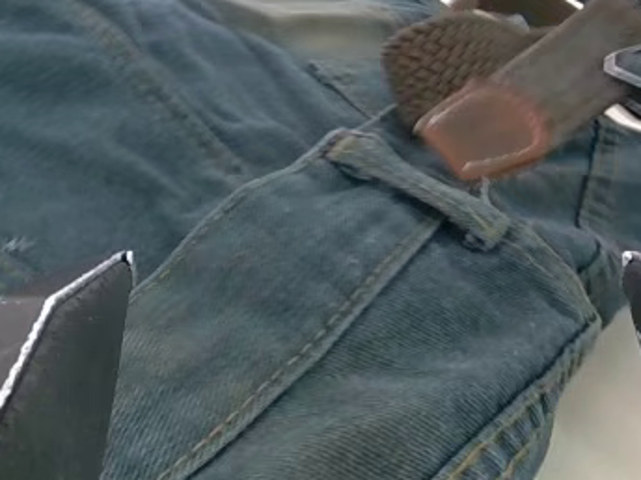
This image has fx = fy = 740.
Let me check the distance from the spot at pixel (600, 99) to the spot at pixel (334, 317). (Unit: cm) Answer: About 12.7 centimeters.
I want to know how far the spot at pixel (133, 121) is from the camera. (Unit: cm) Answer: The depth is 23.6 centimeters.
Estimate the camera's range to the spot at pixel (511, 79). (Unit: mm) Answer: The depth is 259 millimeters.
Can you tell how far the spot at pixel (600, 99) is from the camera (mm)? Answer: Roughly 247 millimeters from the viewpoint.
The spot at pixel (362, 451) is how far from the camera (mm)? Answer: I'd estimate 159 millimeters.
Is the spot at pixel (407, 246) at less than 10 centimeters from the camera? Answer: no
